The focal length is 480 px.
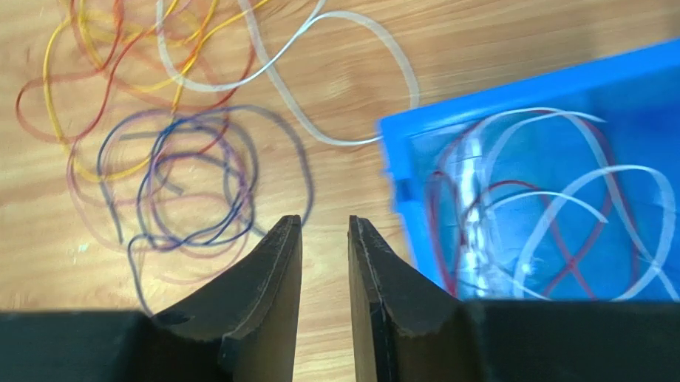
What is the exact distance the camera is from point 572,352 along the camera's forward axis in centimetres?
3.3

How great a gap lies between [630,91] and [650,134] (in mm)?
26

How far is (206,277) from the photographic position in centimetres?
37.0

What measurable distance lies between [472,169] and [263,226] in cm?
15.7

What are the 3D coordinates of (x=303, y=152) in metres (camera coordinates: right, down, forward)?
(-0.027, -0.028, 0.348)

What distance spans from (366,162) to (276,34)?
0.372 ft

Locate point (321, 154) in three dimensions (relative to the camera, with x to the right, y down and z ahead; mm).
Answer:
(-13, -27, 346)

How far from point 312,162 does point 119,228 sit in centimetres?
16.5

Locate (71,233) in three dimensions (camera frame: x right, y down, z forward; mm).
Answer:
(-218, 35, 379)

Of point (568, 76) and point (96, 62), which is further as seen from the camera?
point (96, 62)

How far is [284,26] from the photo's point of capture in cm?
33.8

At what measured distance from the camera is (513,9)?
31.8 centimetres

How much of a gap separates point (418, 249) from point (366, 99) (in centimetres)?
14.1

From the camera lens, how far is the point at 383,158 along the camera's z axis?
341 millimetres

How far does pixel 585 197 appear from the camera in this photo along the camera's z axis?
0.326m

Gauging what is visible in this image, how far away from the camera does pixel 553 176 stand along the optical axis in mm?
327

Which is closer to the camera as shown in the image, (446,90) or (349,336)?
(446,90)

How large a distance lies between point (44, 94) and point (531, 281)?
395 millimetres

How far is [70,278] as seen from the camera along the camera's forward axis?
38.4 cm

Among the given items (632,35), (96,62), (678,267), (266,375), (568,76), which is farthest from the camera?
(96,62)

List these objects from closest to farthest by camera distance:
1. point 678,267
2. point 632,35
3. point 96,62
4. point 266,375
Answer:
point 266,375, point 678,267, point 632,35, point 96,62

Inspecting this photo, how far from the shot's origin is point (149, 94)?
0.356m

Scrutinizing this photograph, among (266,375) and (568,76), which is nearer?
(266,375)
